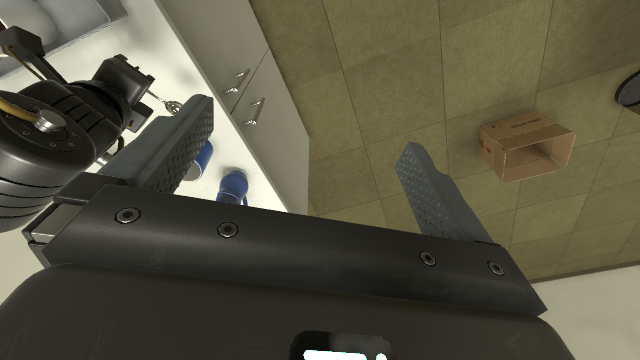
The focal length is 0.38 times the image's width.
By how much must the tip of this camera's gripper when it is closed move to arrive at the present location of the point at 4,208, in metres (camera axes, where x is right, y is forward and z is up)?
(-0.215, 0.029, -0.046)

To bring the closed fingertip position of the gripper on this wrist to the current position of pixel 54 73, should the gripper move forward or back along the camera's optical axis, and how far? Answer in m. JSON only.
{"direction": "forward", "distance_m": 0.132}

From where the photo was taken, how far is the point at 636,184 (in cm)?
191.6

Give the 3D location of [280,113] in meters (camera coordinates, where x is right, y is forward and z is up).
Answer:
(-0.168, 1.095, 0.282)

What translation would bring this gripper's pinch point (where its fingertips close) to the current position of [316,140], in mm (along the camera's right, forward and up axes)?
(-18, 1479, 223)

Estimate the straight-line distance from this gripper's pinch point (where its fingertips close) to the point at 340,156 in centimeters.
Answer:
157.1

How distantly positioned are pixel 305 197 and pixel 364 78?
75.1 cm

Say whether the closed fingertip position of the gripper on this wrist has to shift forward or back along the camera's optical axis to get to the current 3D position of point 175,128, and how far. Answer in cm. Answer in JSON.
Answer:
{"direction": "back", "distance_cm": 4.6}

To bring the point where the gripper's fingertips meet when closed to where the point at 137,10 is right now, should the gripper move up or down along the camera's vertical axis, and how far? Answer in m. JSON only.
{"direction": "up", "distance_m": 0.287}

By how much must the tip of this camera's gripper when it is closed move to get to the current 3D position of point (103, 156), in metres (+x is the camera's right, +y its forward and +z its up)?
(-0.225, 0.123, -0.001)

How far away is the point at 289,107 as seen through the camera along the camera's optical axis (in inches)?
50.32

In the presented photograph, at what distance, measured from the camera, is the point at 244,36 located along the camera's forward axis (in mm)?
928

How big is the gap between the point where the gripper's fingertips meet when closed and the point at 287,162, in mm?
857

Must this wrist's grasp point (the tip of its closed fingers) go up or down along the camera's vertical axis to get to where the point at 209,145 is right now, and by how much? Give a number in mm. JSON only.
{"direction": "up", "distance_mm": 60}

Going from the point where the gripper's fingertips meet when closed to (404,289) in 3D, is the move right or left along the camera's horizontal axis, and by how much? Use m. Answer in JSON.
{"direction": "right", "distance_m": 0.023}

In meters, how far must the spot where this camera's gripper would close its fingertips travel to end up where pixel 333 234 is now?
0.094

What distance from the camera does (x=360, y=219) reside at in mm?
2102

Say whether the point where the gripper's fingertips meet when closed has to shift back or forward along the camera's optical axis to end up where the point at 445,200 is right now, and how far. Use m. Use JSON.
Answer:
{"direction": "back", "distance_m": 0.036}

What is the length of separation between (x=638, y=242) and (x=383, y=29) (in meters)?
3.127

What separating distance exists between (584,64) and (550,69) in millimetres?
171
